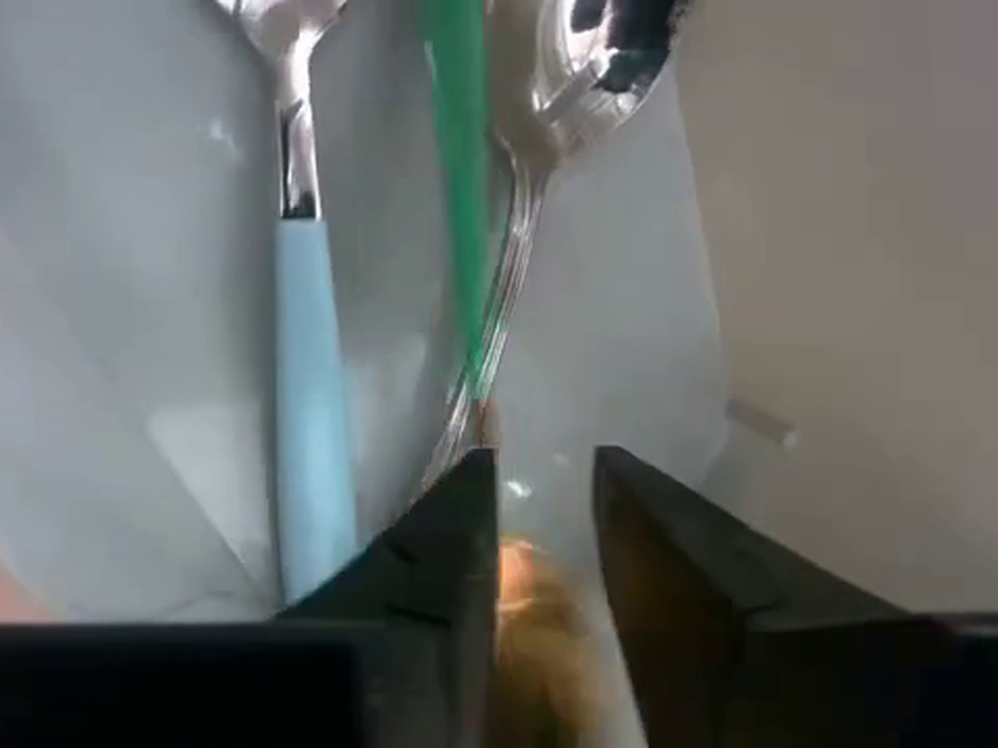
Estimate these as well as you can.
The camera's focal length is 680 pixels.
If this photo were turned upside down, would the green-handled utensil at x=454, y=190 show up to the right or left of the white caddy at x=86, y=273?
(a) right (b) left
(b)
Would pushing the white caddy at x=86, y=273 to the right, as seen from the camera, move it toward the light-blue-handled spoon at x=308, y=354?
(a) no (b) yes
(b)
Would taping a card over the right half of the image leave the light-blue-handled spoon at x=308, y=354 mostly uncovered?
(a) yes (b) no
(a)
